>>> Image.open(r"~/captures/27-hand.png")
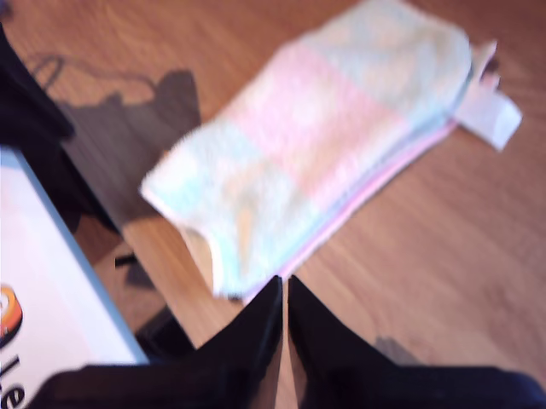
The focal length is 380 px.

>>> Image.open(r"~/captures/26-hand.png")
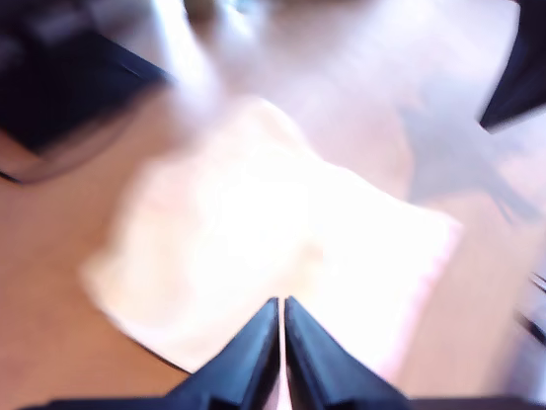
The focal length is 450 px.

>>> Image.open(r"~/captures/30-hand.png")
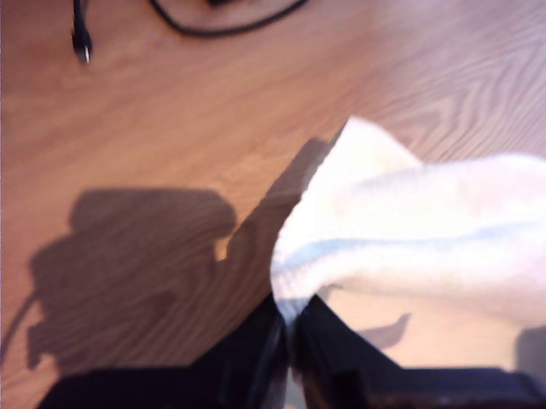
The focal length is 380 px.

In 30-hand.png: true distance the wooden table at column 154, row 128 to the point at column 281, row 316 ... 0.188 m.
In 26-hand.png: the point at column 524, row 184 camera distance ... 0.431 m.
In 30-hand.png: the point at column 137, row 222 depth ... 0.230 m.
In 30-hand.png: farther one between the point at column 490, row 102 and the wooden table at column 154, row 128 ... The point at column 490, row 102.
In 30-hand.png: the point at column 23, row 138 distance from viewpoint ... 0.239 m.
